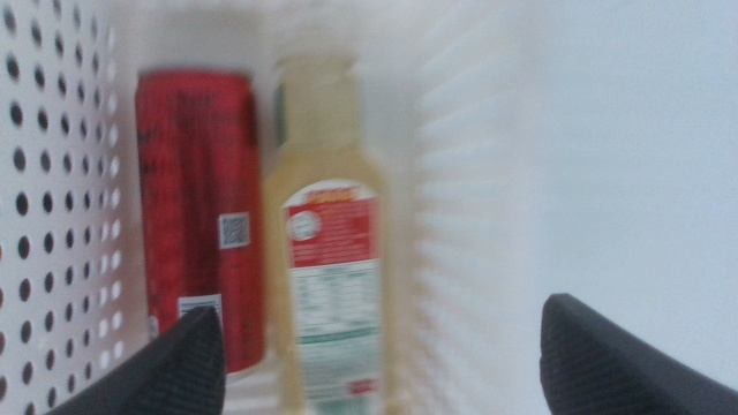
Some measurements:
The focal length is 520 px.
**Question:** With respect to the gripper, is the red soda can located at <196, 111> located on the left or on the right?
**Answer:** Left.

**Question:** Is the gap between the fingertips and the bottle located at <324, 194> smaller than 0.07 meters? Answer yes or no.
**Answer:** No.

